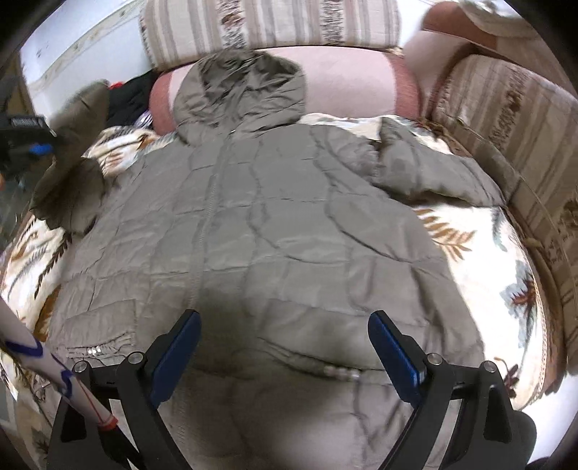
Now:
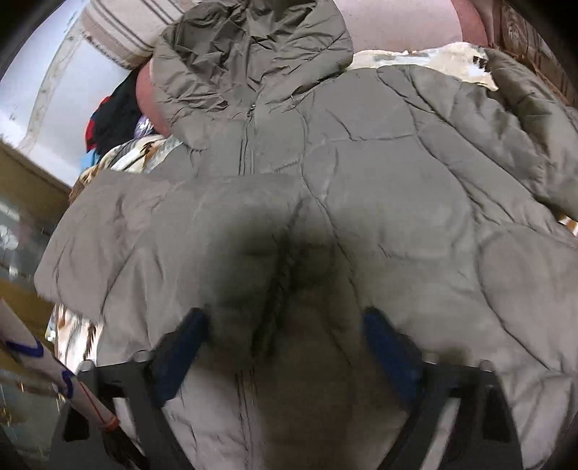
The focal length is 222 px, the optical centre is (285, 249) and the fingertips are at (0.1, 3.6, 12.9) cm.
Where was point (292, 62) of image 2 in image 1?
[264, 111]
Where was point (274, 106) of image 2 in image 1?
[245, 133]
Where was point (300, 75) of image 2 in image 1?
[266, 120]
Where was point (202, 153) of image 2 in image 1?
[195, 148]
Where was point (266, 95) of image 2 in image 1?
[243, 126]
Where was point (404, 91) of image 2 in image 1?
[319, 139]
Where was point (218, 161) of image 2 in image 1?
[204, 156]
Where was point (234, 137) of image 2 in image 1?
[217, 145]
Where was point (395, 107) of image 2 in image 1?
[308, 146]
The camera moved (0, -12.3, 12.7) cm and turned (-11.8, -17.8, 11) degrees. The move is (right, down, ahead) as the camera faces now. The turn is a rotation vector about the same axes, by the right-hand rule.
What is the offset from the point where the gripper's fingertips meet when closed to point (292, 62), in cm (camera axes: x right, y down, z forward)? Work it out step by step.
In image 1: (264, 111)
Lens distortion: too large to triangulate
Depth ≈ 18.7 cm
Right of the camera ≈ 0.7 cm
Down from the camera ≈ -21.5 cm
From the fingertips = (right, down, depth) - fingertips = (0.7, -21.5, 18.7) - (0.1, 3.6, 12.9) = (0.6, -25.1, 5.8) cm
Would the fingertips close on that exact spot? no
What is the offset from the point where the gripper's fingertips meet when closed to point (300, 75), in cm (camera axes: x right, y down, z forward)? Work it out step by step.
In image 1: (266, 120)
Lens distortion: too large to triangulate
Depth ≈ 18.7 cm
Right of the camera ≈ 1.6 cm
Down from the camera ≈ -19.1 cm
From the fingertips = (right, down, depth) - fingertips = (1.6, -19.1, 18.7) - (0.1, 3.6, 12.9) = (1.5, -22.7, 5.8) cm
Would the fingertips close on that exact spot? no
